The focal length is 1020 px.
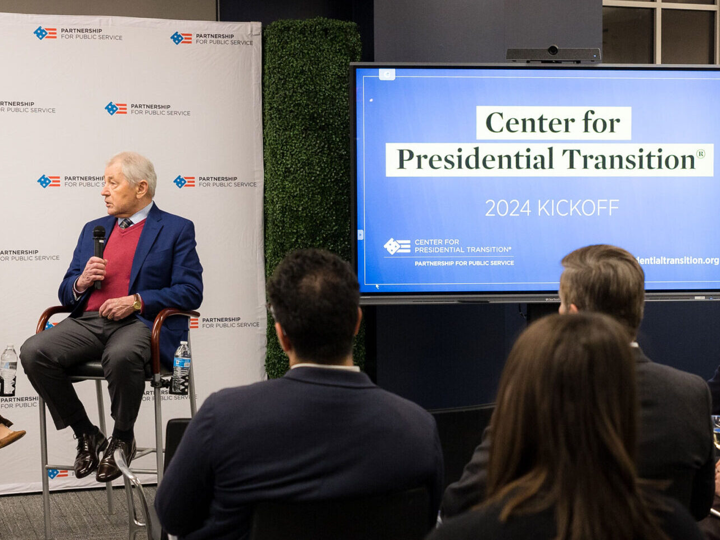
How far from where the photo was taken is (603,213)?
4240mm

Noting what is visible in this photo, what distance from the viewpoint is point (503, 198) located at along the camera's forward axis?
14.0 feet

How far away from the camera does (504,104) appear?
4.24 metres

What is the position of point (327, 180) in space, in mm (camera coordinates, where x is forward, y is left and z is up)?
(4699, 146, 410)

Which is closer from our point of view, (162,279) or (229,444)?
(229,444)

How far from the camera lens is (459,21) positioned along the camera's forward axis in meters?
4.71

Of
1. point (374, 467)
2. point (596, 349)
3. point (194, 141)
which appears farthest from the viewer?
point (194, 141)

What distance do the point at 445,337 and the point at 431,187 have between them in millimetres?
976

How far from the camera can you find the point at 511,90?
13.9ft

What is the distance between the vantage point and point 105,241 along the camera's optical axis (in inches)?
167

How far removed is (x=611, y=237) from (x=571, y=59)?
780 millimetres

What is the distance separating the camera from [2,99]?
470 cm

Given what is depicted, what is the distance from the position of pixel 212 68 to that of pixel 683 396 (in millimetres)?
3548

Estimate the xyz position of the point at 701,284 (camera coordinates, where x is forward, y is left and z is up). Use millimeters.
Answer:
(4228, -1460, -64)

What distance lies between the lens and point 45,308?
4801mm

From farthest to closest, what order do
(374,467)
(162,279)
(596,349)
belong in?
1. (162,279)
2. (374,467)
3. (596,349)

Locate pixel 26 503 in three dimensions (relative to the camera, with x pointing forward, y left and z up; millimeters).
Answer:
(4705, 1459, -1033)

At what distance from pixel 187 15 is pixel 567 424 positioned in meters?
4.44

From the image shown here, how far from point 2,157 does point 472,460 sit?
3.55 meters

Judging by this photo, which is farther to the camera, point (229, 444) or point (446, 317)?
point (446, 317)

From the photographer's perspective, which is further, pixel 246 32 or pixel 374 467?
pixel 246 32

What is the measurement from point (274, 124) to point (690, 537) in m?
3.66

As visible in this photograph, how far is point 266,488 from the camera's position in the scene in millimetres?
1730
